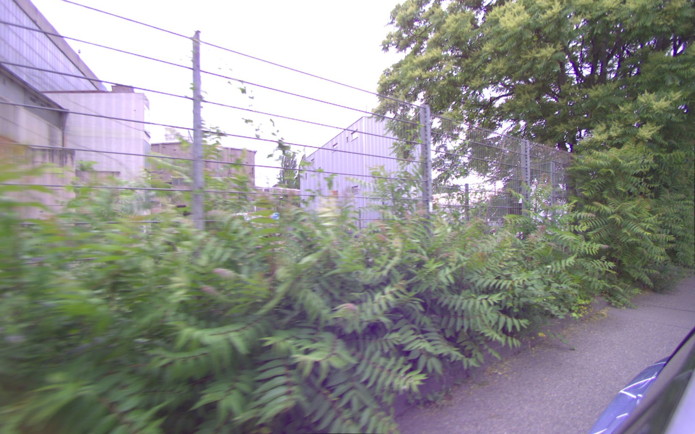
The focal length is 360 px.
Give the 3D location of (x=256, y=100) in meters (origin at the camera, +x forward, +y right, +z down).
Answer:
(2.68, -0.65, -0.80)

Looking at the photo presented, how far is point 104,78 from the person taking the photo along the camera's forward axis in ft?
6.77

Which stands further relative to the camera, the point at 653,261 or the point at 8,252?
the point at 653,261

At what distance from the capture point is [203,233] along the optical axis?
205 centimetres

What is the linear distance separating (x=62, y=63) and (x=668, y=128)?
10.2 m

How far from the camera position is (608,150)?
6.88 metres

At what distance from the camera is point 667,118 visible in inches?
258

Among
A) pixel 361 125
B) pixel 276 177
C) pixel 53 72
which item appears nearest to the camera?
pixel 53 72

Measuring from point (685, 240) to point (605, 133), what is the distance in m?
3.93

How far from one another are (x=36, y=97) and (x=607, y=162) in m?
7.69

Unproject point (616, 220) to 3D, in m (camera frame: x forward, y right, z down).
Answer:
(6.26, 4.76, 0.13)

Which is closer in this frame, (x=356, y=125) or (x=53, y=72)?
(x=53, y=72)

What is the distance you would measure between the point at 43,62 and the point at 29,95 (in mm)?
194

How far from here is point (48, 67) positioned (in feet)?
6.26

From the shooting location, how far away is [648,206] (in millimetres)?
5967

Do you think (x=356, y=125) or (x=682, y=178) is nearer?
(x=356, y=125)

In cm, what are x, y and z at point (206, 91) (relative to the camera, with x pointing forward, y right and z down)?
(243, -92, -79)

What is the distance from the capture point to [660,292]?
23.3 ft

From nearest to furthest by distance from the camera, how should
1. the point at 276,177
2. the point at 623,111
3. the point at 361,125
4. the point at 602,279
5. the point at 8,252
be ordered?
the point at 8,252
the point at 276,177
the point at 361,125
the point at 602,279
the point at 623,111

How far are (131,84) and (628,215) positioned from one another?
24.9 feet

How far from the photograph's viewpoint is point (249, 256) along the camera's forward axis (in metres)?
10.9

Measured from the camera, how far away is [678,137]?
740 centimetres

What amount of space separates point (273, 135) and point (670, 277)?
342 inches
